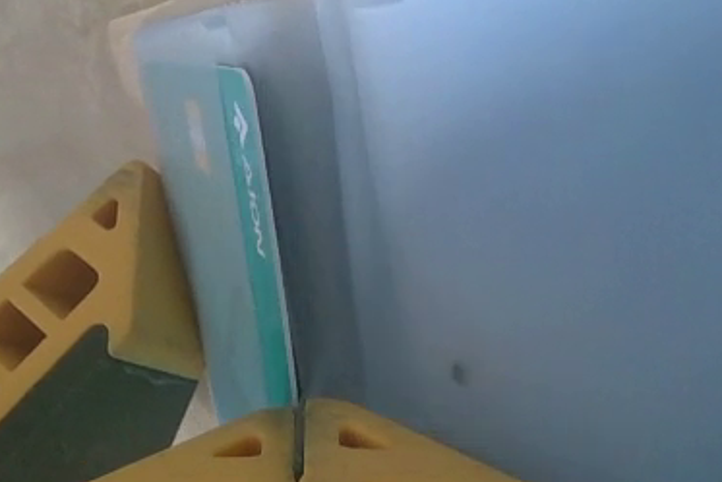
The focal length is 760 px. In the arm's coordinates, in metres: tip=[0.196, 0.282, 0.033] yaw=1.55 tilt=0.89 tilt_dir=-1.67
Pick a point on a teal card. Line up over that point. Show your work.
Teal card: at (242, 231)
Where the gripper would land: (392, 389)
Gap right in the image ≈ -0.021 m
Gap up in the image ≈ 0.019 m
Image right, in the arm's axes = (cos(yaw), sin(yaw)) = (cos(1.55), sin(1.55)) = (0.021, 1.000)
Image up, in the arm's axes = (-sin(yaw), cos(yaw)) = (-1.000, 0.021)
Move = gap right × image right + gap up × image up = -0.021 × (0.021, 1.000) + 0.019 × (-1.000, 0.021) = (-0.019, -0.021) m
New position = tip + move = (0.196, 0.282) + (-0.019, -0.021) = (0.177, 0.261) m
Length of the move = √((-0.019)² + (-0.021)²) = 0.028 m
Already lined up (within 0.02 m)? 0.028 ≥ 0.02, so no
